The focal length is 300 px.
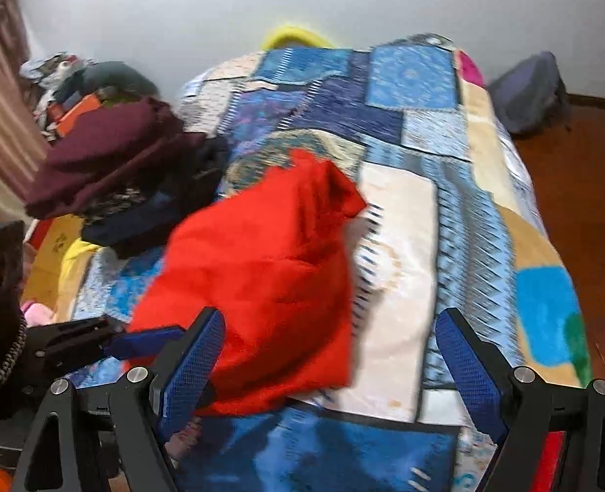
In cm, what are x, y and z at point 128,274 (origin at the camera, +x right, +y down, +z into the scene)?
(-33.9, 5.9, 51.9)

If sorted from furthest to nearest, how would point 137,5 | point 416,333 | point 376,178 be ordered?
1. point 137,5
2. point 376,178
3. point 416,333

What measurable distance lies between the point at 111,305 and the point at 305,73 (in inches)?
26.13

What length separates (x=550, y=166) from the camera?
0.927 metres

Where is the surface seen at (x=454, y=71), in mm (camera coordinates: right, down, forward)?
(347, -405, 552)

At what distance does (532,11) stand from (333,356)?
168.2cm

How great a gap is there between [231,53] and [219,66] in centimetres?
79.5

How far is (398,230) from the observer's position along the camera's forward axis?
0.292 metres

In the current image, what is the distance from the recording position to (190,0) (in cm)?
106.5

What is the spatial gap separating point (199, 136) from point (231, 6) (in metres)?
1.136

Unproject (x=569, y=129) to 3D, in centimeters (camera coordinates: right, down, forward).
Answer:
(134.3, -58.4, 99.9)

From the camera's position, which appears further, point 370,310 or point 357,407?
point 370,310

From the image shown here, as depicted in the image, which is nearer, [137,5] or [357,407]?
[357,407]

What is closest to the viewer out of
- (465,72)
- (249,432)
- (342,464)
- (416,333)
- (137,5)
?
(342,464)

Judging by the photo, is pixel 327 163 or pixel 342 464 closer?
pixel 342 464

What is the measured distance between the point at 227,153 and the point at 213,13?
1.160 meters

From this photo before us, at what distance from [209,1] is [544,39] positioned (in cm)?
169.0

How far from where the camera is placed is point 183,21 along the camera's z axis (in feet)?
3.836

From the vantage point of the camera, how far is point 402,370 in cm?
20.7

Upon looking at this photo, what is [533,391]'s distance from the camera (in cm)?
5.8

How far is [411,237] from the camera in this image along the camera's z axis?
11.26 inches

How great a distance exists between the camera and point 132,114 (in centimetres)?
39.4

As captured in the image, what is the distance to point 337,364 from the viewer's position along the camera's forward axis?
20.2 centimetres
